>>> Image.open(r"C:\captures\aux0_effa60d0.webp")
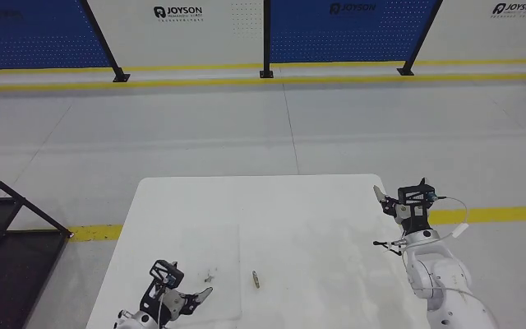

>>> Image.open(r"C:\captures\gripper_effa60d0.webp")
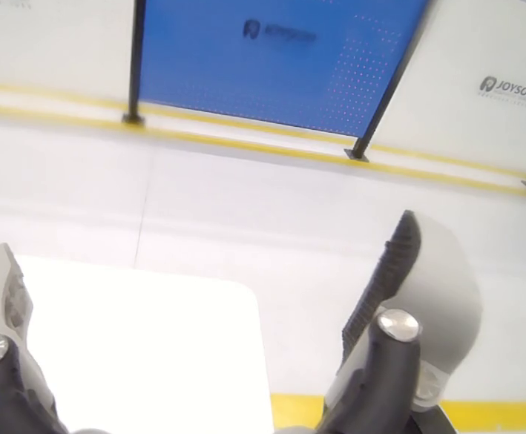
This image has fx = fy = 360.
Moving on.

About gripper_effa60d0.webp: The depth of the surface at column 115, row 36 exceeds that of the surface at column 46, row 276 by 1.36 m.
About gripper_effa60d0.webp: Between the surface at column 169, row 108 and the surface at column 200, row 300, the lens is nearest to the surface at column 200, row 300.
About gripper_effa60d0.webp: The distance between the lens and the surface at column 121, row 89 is 1.96 m.
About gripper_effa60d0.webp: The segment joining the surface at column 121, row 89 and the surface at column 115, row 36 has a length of 0.28 m.
